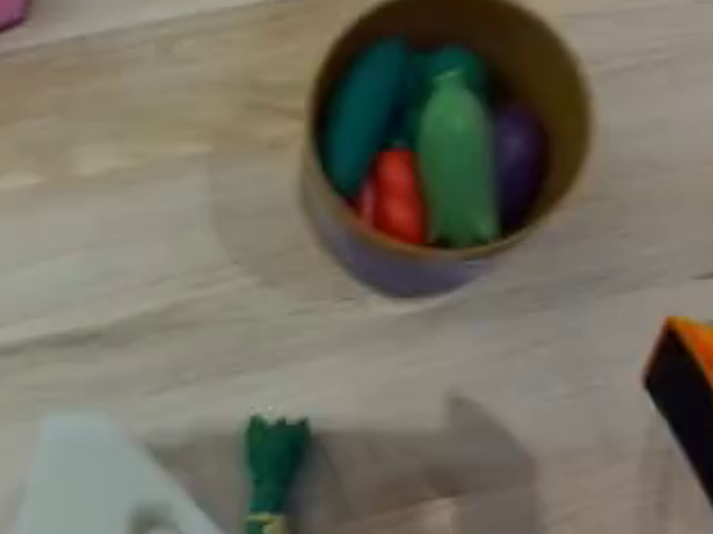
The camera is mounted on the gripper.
**Is the breadth of the vegetable at (x=371, y=85) smaller than 0.7 in?**
no

**So how long's the vegetable at (x=371, y=85)? Reply in plain English.**
Looks like 3.4 in.

